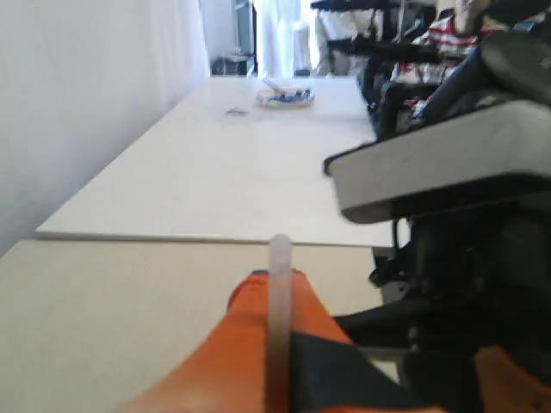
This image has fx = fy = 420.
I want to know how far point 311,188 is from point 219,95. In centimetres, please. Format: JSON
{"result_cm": 100.3}
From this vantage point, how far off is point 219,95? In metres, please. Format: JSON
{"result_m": 1.881}
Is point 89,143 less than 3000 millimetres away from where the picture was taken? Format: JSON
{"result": true}
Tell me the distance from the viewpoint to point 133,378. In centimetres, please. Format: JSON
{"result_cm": 55.5}
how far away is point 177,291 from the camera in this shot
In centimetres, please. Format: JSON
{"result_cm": 70.6}
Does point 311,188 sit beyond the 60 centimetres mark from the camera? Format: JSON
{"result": true}
